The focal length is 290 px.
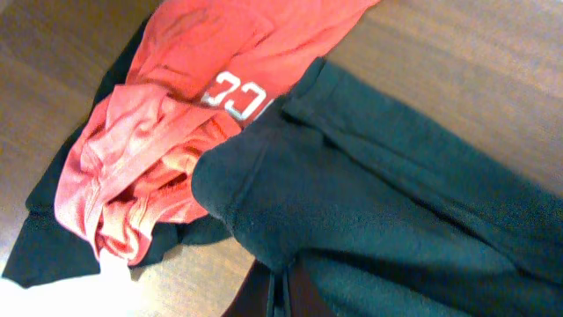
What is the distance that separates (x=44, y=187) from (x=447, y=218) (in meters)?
0.448

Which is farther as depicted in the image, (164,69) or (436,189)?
(164,69)

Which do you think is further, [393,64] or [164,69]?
[393,64]

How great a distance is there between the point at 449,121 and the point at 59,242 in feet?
1.579

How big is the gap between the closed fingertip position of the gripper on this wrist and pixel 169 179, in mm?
238

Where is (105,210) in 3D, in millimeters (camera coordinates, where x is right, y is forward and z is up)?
(-178, 285, -52)

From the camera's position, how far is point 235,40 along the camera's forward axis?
1.115ft

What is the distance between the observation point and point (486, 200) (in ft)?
0.985

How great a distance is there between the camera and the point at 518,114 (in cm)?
35.9

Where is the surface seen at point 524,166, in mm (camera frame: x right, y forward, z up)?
(295, 344, -9)

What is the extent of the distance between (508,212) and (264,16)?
0.358m

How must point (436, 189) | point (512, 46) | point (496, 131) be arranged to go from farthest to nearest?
point (512, 46), point (496, 131), point (436, 189)

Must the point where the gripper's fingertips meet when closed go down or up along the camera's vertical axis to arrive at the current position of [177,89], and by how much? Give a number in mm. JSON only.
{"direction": "up", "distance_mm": 112}

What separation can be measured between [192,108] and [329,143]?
0.154 meters

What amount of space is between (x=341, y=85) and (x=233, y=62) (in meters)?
0.132

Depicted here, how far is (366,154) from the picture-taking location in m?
0.311

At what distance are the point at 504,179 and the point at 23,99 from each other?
590mm

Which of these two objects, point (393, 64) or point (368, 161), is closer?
point (368, 161)

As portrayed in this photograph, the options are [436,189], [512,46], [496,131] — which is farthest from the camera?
[512,46]

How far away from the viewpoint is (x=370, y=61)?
1.235 ft

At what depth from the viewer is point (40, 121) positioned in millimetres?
361

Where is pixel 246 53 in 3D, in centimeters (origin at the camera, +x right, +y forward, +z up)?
(-4.3, 34.8, 12.9)

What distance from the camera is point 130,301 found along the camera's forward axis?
0.316 meters

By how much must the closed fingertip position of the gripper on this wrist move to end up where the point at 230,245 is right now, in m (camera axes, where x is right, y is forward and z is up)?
(-0.059, 0.232, -0.065)

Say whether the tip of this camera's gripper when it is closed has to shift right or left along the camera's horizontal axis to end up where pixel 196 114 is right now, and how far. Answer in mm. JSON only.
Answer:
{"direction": "left", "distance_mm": 90}

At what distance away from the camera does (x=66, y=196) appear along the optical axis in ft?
0.980

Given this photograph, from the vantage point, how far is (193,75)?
1.081ft
